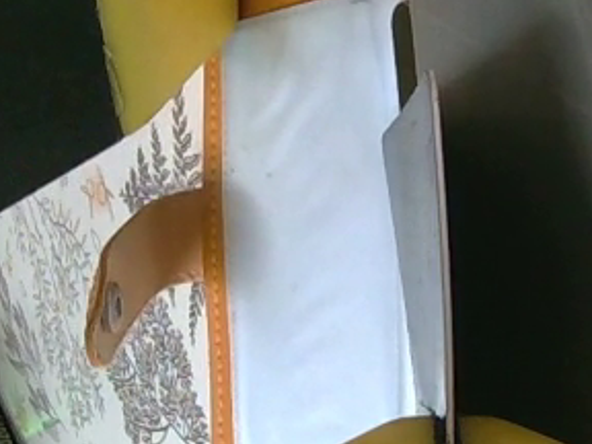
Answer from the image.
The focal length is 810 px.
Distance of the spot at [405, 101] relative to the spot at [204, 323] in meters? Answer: 0.111
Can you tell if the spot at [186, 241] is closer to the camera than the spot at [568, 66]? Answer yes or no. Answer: no
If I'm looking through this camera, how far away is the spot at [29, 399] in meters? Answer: 0.355
